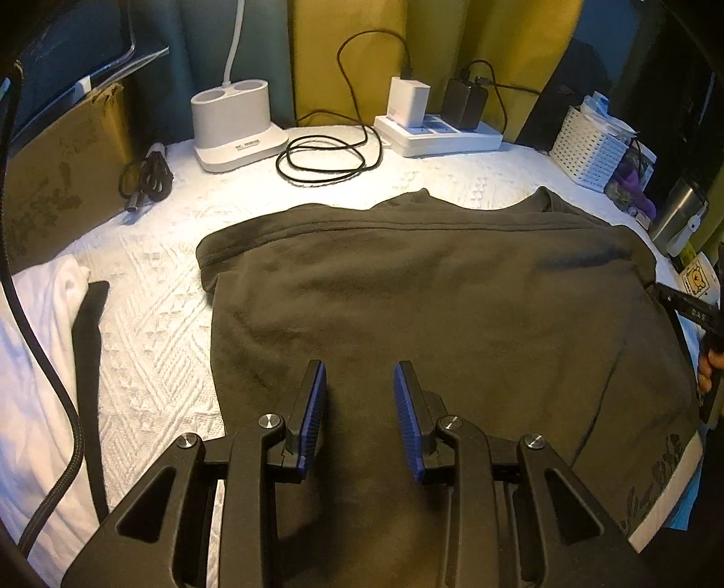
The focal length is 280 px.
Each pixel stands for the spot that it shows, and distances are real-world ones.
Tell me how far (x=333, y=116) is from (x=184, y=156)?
0.645 feet

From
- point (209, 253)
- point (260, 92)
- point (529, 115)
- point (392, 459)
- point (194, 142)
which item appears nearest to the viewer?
point (392, 459)

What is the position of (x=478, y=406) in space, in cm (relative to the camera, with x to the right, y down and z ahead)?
(6.6, 5.9, 13.7)

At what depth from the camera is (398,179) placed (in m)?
0.255

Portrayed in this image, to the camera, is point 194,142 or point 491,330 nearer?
point 491,330

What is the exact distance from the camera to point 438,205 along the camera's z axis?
221mm

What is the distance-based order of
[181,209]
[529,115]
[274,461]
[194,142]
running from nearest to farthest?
1. [274,461]
2. [181,209]
3. [194,142]
4. [529,115]

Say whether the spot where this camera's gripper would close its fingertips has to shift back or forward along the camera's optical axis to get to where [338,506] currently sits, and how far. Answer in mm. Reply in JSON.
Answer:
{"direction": "back", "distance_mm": 27}

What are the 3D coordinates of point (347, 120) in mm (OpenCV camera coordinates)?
(-16, -238, 315)

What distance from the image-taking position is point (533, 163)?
33.5 cm

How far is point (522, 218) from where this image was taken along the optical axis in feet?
0.734

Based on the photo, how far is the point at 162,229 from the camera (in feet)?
0.624

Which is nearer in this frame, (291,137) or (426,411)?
(426,411)

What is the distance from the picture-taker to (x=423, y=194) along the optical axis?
0.223 meters

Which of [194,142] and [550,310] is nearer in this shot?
[550,310]

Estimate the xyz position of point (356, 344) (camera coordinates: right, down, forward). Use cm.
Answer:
(-0.1, 2.4, 14.6)

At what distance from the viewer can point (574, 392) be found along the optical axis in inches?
5.46

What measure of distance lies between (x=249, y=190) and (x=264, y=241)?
0.296 ft

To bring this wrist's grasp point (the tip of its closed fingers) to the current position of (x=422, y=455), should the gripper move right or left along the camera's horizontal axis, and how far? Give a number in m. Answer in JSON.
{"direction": "right", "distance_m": 0.019}

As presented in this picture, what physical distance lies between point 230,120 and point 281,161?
0.082m

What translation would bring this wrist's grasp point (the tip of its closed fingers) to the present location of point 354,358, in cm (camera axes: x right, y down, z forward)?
(-0.3, -0.5, 1.1)

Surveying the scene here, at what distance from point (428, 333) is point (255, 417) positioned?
0.347 feet

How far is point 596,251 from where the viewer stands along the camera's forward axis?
0.219 meters

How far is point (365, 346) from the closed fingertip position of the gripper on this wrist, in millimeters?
19

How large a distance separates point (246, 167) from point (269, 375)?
0.722 feet

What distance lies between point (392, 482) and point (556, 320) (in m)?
0.167

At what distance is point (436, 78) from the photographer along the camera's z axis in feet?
0.880
